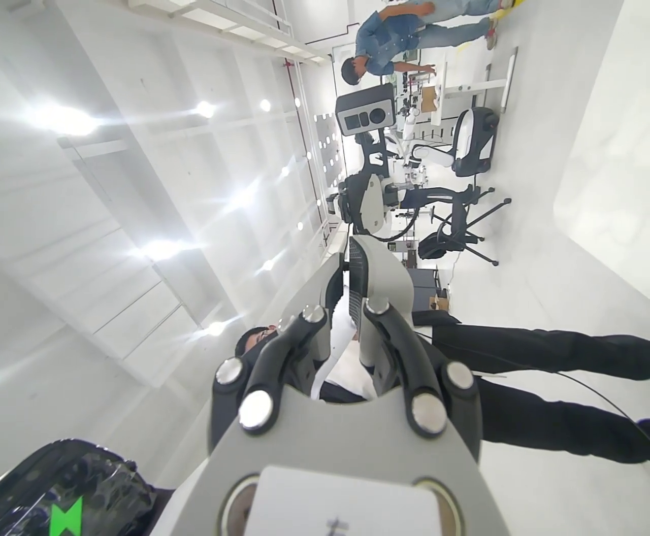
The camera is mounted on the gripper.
Prompt: Is the surface at (97, 222) further back in the scene than the surface at (196, 35)?
Response: No.

Prompt: depth from camera for the surface at (395, 297)
Report lengths in metres. Use a full sentence.
Response: The surface at (395, 297) sits 0.09m from the camera.

Prompt: Please determine whether the surface at (167, 471) is closer to the camera than the surface at (275, 97).
Response: Yes.

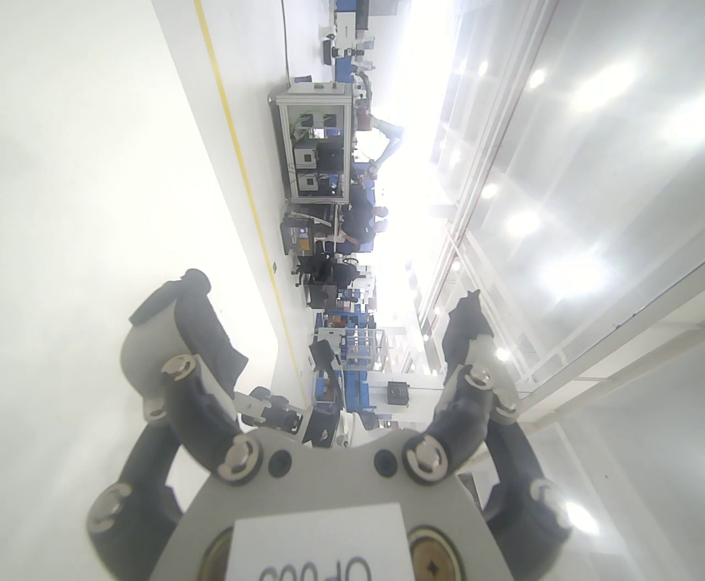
Prompt: Is the surface at (603, 110) further back in the scene than the surface at (401, 286)?
Response: No.

Prompt: depth from camera for the surface at (510, 290)
Report lengths in metres. Use a full sentence.
Response: The surface at (510, 290) sits 4.70m from the camera.

Prompt: Please determine whether the surface at (179, 360) is closer to the camera than the surface at (552, 160).
Response: Yes.

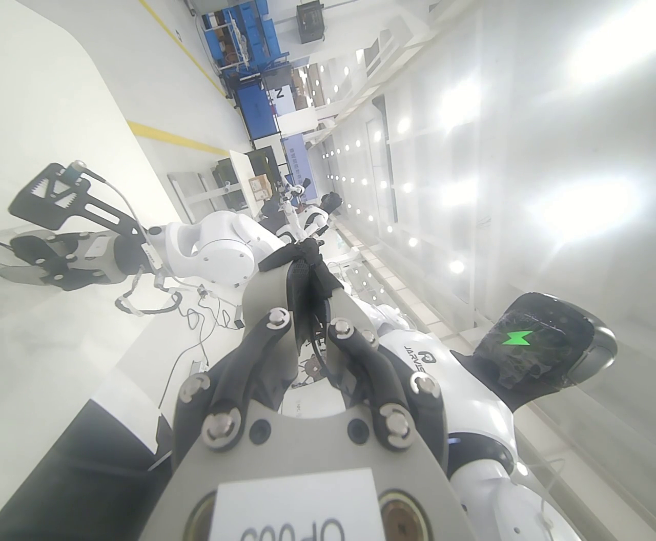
Prompt: Is the surface at (510, 407) further back in the scene than the surface at (249, 30)?
Response: No.

Prompt: depth from camera for the surface at (94, 12)
Report lengths in metres. Use a full sentence.
Response: The surface at (94, 12) sits 1.63m from the camera.

Prompt: Please determine whether the surface at (358, 207) is closer to the camera than the surface at (530, 173).
Response: No.

